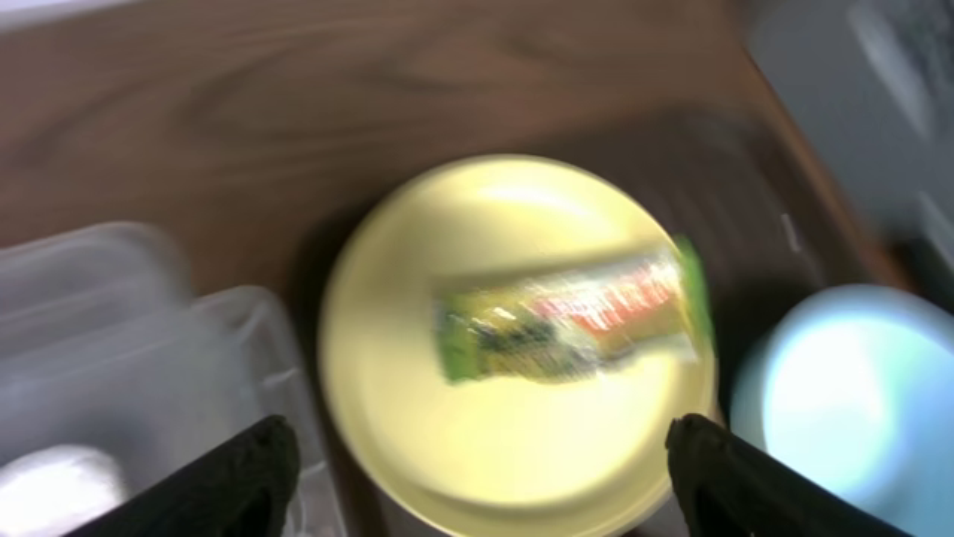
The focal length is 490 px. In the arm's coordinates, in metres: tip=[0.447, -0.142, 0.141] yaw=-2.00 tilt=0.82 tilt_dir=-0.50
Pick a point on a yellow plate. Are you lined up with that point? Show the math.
Yellow plate: at (504, 455)
Spot straight below the gripper: (454, 447)
Gap right in the image ≈ 0.024 m
Gap up in the image ≈ -0.003 m
Image right, in the arm's axes = (cos(yaw), sin(yaw)) = (cos(-2.00), sin(-2.00)) = (-0.416, -0.909)
Image up, in the arm's axes = (-sin(yaw), cos(yaw)) = (0.909, -0.416)
Move = gap right × image right + gap up × image up = 0.024 × (-0.416, -0.909) + (-0.003) × (0.909, -0.416) = (-0.013, -0.021) m
Goal = tip + move = (0.447, -0.142) + (-0.013, -0.021) = (0.434, -0.163) m
Length of the move = √((-0.013)² + (-0.021)²) = 0.025 m
Lined up (within 0.02 m)? 0.025 ≥ 0.02, so no
